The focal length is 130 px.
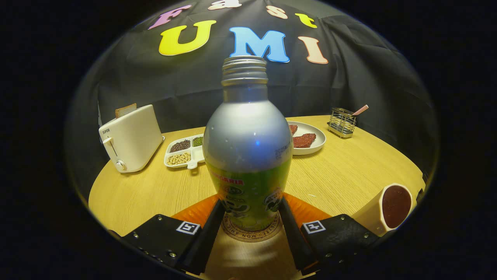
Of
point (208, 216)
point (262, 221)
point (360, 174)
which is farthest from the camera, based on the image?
point (360, 174)

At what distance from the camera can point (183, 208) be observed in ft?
0.47

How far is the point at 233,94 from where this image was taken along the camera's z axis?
2.79 inches

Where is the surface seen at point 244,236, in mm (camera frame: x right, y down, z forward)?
(-11, 124, 113)

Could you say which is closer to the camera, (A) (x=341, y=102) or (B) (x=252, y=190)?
(B) (x=252, y=190)

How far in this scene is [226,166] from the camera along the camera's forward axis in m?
0.07

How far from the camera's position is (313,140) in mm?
323

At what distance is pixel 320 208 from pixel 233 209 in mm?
132

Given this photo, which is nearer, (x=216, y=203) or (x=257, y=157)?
(x=257, y=157)

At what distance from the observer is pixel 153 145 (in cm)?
28.7

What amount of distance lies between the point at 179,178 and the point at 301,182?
228 millimetres

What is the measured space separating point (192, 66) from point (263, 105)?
1.864 feet

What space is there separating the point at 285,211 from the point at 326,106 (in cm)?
85.6

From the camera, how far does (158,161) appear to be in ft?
0.86

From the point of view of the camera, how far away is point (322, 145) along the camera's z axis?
0.894ft

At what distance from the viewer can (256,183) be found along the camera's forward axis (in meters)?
0.08

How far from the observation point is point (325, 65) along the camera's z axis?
1.842 feet

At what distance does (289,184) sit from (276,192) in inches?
4.79

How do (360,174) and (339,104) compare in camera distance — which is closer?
(360,174)

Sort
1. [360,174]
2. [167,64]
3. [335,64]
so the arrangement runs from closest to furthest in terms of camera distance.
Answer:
[360,174] → [167,64] → [335,64]

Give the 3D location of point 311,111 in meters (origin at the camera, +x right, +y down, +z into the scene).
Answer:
(0.362, -0.238, 0.716)

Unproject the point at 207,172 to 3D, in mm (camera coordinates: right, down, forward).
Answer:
(-91, 61, 234)

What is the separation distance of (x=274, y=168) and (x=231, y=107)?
0.161ft
